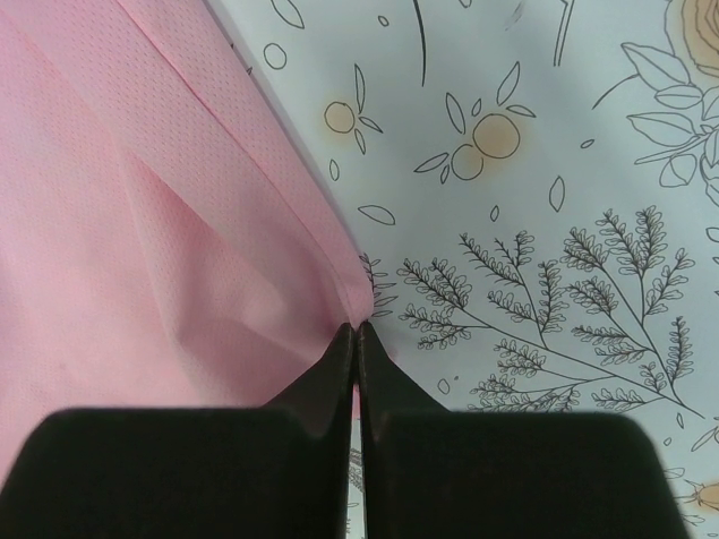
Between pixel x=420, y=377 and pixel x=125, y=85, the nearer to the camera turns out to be pixel x=125, y=85.
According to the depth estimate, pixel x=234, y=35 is 11 cm from the camera.
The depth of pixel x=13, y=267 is 15 cm.
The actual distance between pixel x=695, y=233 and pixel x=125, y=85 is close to 16 cm.
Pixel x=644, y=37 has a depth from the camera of 11 cm.
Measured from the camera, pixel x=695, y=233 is 13 cm away.
